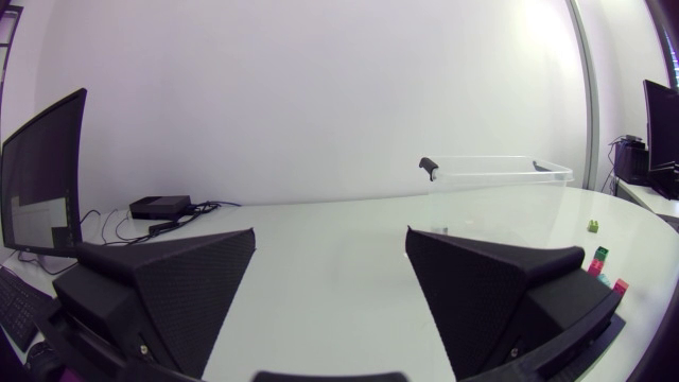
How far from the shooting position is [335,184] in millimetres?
796

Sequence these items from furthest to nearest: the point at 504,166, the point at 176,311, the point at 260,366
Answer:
1. the point at 504,166
2. the point at 260,366
3. the point at 176,311

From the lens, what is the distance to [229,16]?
2.151 feet

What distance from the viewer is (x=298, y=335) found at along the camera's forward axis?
25.7 cm

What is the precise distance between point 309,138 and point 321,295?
52.0 centimetres

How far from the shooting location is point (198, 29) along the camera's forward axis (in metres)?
0.661

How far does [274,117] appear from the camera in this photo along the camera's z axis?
2.439ft

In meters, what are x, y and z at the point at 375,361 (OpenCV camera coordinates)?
(0.051, 0.213, 0.207)

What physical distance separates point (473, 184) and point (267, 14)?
774mm

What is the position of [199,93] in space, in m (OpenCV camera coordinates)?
(-0.450, -0.275, 0.718)

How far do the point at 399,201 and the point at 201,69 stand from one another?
2.670 feet

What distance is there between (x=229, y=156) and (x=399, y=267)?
640 mm

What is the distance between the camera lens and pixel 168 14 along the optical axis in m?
0.634

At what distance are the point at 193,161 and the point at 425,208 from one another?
0.799 metres

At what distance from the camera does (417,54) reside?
0.698m

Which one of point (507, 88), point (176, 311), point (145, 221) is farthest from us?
point (507, 88)

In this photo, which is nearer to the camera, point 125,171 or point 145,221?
point 145,221

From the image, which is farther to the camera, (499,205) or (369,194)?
(369,194)

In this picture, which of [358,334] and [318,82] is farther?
[318,82]

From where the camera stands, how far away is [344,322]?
28.0 cm

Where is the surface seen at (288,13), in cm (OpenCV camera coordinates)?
(-13.7, -52.8, 66.1)

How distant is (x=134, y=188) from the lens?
79.2cm

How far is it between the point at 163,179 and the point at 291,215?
556mm
